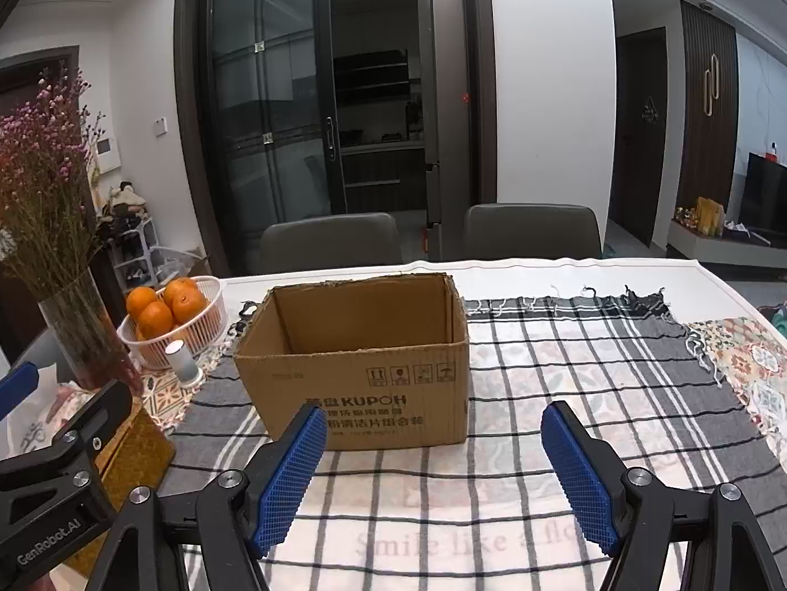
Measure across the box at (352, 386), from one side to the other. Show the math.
True size ≈ 20.3 cm
Opposite edges: (347, 280), (356, 450)
Size in pixels = √((356 − 347)² + (450 − 280)²) = 170 px
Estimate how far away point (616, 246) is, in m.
2.715
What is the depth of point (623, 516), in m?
0.062
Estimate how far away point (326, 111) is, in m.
1.350
